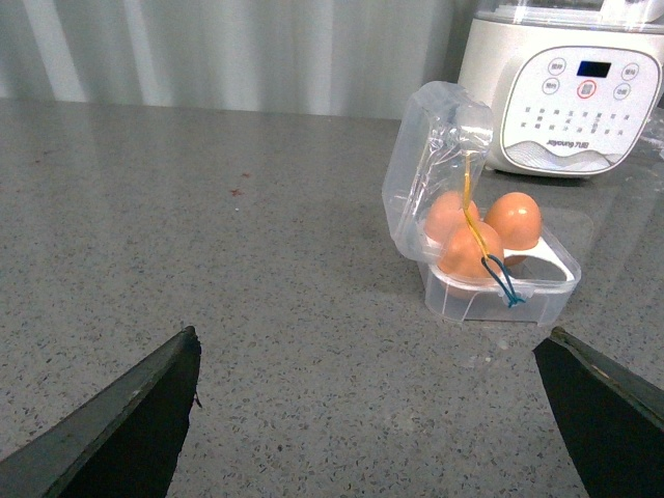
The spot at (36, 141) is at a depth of 541 mm.
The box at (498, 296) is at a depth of 257 mm.
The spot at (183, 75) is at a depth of 692 mm.
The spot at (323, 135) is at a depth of 631 mm.
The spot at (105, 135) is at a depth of 578 mm.
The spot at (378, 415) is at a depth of 208 mm.
